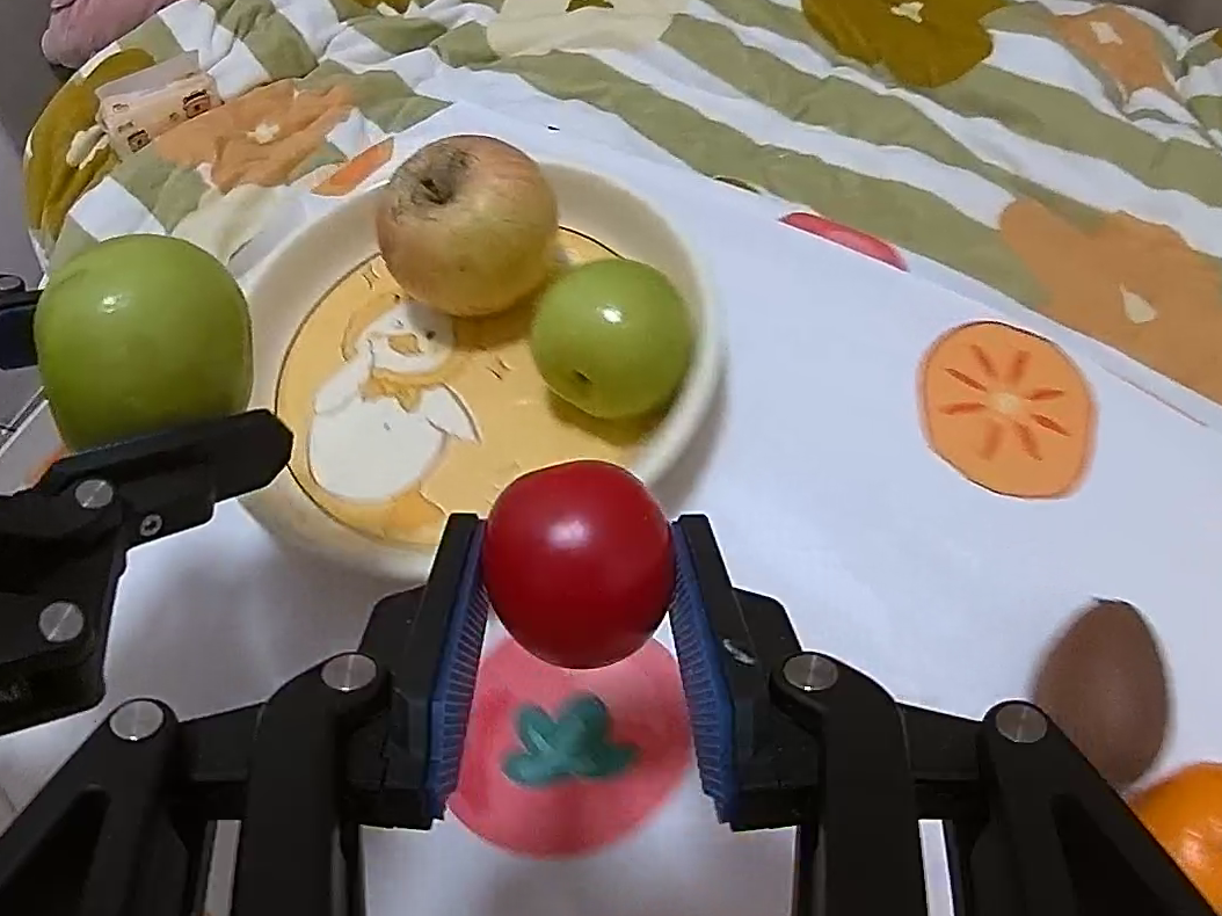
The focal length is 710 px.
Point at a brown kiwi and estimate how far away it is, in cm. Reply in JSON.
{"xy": [1100, 685], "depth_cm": 14.6}
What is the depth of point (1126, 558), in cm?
19.4
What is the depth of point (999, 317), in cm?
26.8
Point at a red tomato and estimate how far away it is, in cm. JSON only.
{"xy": [579, 544], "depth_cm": 10.2}
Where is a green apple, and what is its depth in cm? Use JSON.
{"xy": [611, 334], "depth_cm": 22.4}
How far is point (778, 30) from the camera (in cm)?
74.4
